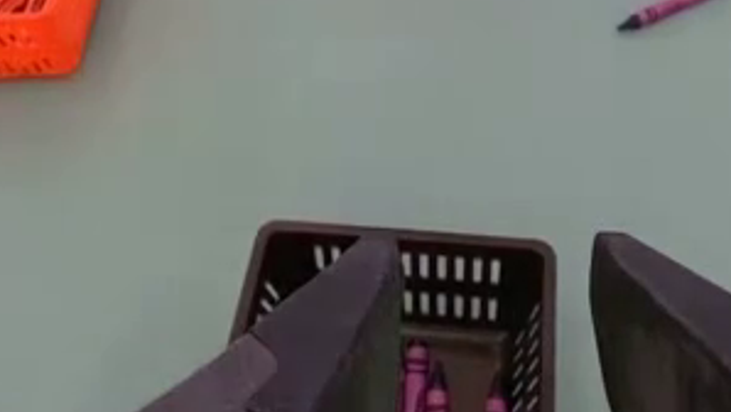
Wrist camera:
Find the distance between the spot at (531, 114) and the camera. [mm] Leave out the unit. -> 421
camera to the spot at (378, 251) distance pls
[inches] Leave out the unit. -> 3.9
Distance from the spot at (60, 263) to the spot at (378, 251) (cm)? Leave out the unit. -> 32.5
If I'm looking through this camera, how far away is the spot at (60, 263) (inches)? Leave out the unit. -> 15.3
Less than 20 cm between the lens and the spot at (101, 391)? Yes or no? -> No.
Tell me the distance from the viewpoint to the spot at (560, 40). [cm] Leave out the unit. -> 45.0
